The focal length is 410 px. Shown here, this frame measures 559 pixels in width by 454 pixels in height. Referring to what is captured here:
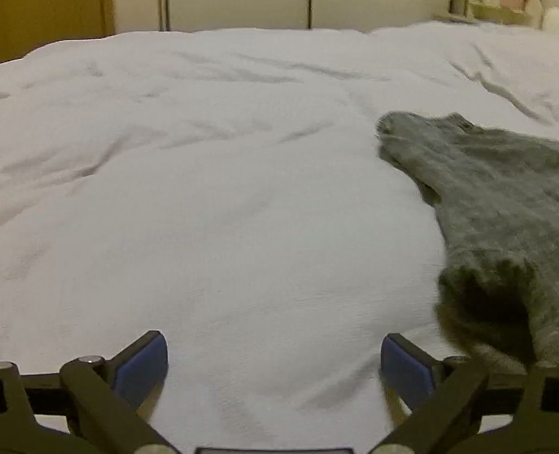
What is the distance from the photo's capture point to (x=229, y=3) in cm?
193.2

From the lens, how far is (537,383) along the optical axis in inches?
2.84

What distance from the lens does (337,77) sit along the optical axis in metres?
0.578

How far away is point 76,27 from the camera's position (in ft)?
5.613

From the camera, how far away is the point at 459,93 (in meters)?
0.556

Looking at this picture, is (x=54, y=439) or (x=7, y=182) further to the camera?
(x=7, y=182)

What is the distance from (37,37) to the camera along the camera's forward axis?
5.510ft

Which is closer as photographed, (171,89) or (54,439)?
(54,439)

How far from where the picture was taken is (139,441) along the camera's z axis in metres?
0.062

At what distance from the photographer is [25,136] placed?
33.4 cm

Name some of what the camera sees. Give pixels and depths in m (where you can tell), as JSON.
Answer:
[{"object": "bed", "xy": [174, 199]}, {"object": "grey sweater", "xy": [539, 231], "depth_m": 0.182}]

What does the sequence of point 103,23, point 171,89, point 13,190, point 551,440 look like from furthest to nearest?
point 103,23, point 171,89, point 13,190, point 551,440

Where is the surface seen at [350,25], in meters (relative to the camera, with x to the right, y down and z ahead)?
(0.406, -1.166, 2.095)

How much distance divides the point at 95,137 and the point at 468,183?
31.1cm

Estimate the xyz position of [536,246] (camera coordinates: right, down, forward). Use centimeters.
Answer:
(13.0, 0.8, 17.4)

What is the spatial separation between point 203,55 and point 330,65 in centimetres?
20.3

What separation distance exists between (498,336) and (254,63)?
0.543 meters

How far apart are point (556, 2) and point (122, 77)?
79.71 inches
